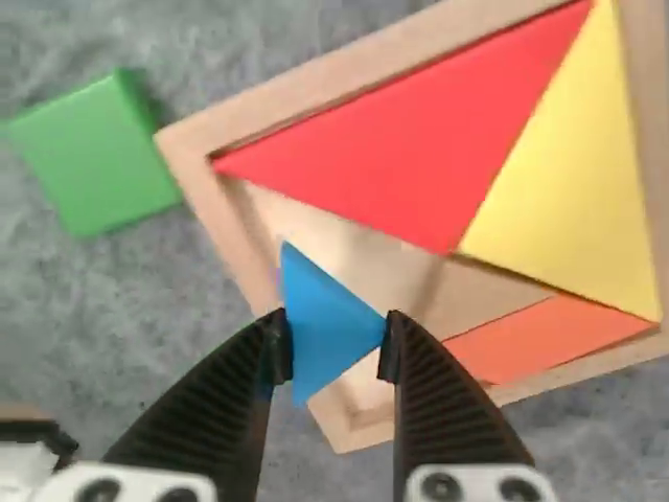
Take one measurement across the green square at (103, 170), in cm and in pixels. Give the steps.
Physical span ~ 3.5 cm
Edge pixels: (69, 93), (128, 224)
Span in the image = sqrt((128 - 69)**2 + (224 - 93)**2) = 144 px
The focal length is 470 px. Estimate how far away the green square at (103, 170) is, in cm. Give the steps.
Depth = focal length * physical span / span in the image = 470 * 3.5 / 144 = 11.4 cm
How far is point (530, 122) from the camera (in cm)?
11.6
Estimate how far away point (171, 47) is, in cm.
11.8
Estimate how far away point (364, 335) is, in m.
0.128
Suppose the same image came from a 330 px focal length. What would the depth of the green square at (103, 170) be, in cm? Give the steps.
Depth = focal length * physical span / span in the image = 330 * 3.5 / 144 = 8.0 cm
